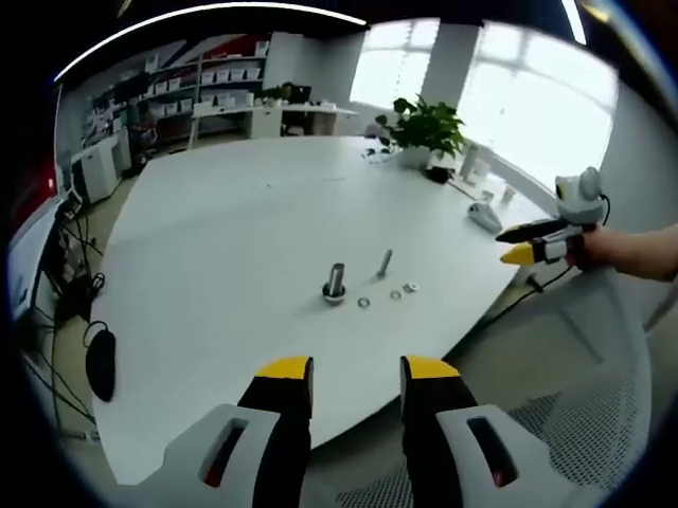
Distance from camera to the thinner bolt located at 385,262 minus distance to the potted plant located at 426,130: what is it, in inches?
Something like -17.2 in.
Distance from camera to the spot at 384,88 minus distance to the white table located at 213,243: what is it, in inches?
Something like 99.5 in.
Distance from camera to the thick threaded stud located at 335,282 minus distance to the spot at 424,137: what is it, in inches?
Something like -20.8 in.
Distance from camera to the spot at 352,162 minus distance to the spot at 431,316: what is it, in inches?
Something like 19.8 in.
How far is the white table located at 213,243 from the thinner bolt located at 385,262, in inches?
12.8 in
